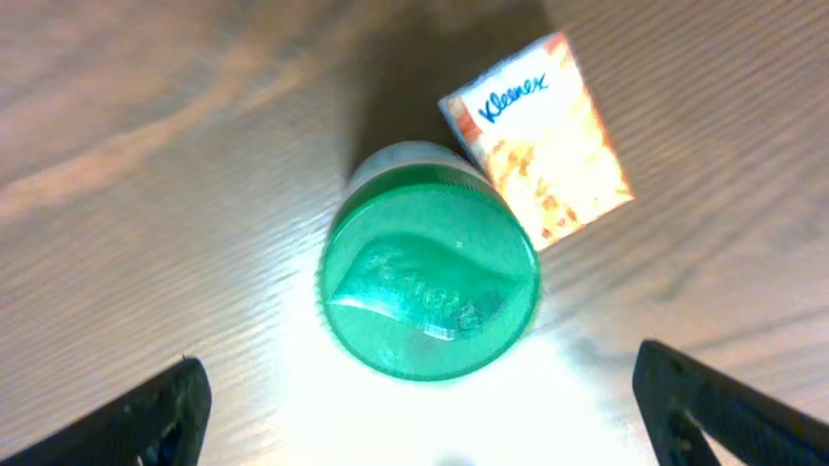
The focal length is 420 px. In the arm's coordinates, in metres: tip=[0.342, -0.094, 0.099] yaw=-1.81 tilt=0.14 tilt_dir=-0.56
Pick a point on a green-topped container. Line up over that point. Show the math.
Green-topped container: at (430, 273)
Going straight down, the gripper lands at: (406, 327)
Offset right in the picture ≈ 0.007 m
Offset up in the picture ≈ 0.016 m
Picture right, in the arm's axes = (cos(yaw), sin(yaw)) = (cos(-1.81), sin(-1.81)) = (-0.237, -0.972)
Picture up, in the arm's axes = (-sin(yaw), cos(yaw)) = (0.972, -0.237)
Move = offset right × picture right + offset up × picture up = 0.007 × (-0.237, -0.972) + 0.016 × (0.972, -0.237) = (0.014, -0.011) m
Target = tip + move = (0.342, -0.094) + (0.014, -0.011) = (0.356, -0.105) m
Distance to move = √(0.014² + (-0.011)²) = 0.018 m
Lined up before moving (within 0.02 m)? 0.018 < 0.02, so yes
